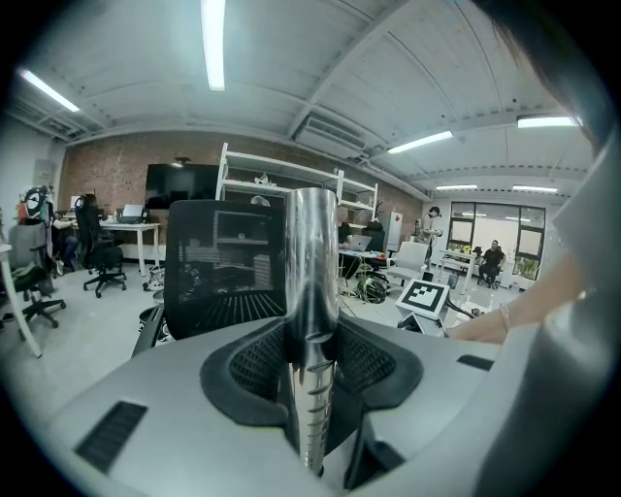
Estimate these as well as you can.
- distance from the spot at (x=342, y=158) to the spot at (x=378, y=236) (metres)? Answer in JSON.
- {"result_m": 2.16}
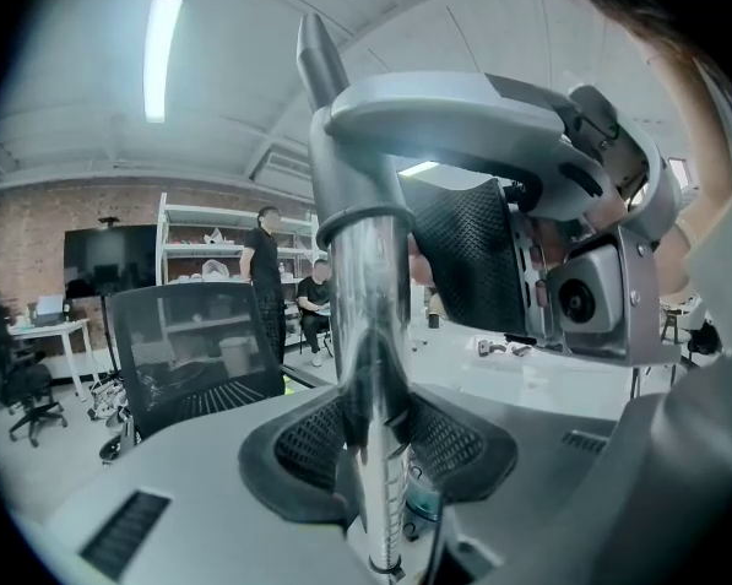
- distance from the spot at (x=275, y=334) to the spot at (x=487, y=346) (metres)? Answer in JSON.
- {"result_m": 1.78}
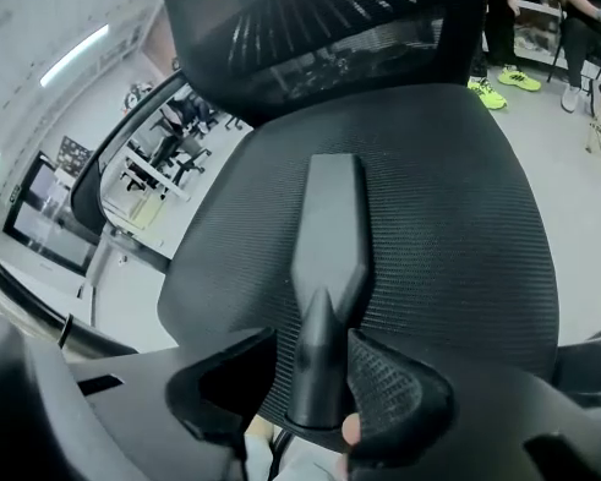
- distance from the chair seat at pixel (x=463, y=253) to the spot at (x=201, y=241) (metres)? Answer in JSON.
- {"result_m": 0.32}
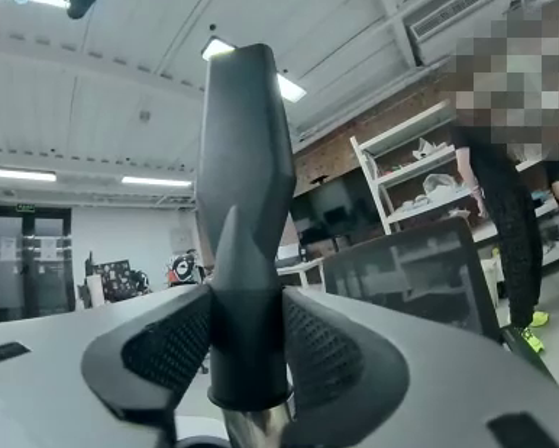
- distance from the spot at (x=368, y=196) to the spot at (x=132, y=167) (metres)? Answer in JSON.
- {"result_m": 3.79}
